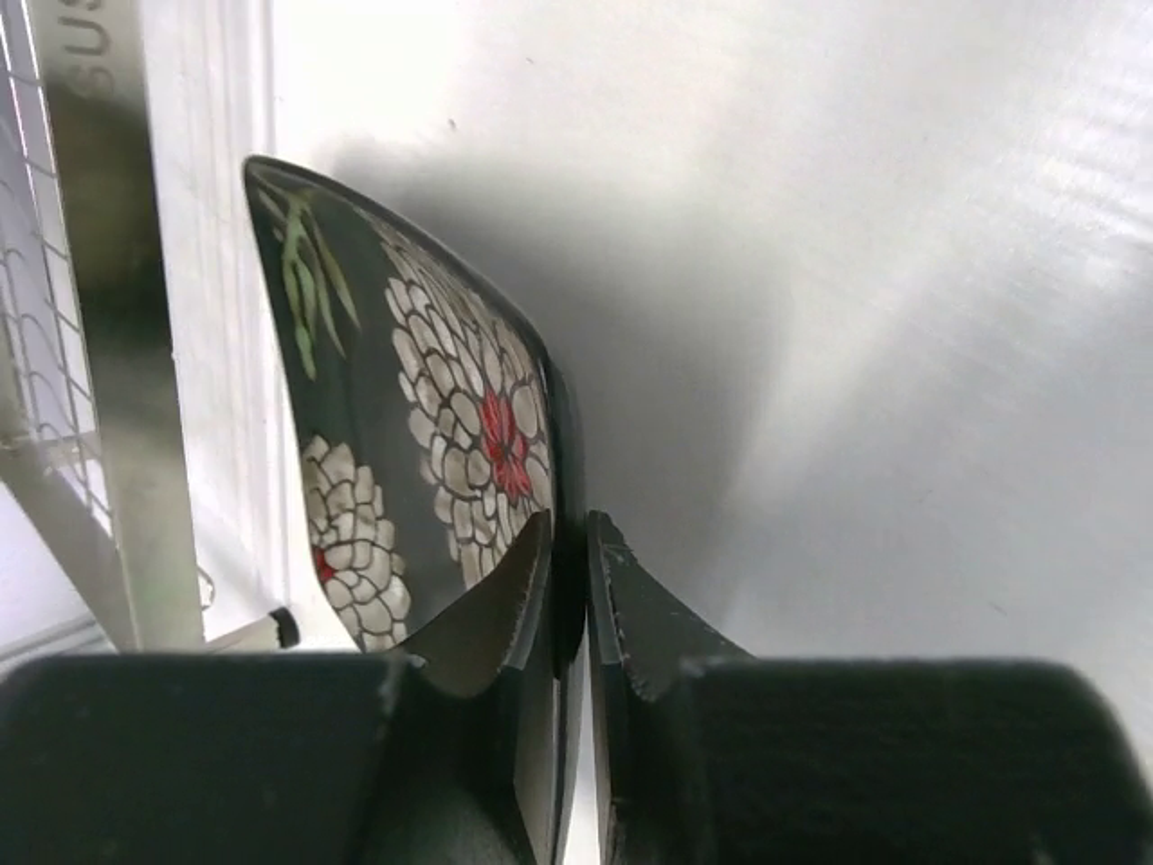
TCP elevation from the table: 51 mm
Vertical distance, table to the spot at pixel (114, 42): 56 mm
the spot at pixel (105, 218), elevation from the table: 65 mm
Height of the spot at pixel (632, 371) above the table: 0 mm
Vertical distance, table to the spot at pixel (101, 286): 70 mm
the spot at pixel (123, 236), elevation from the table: 61 mm
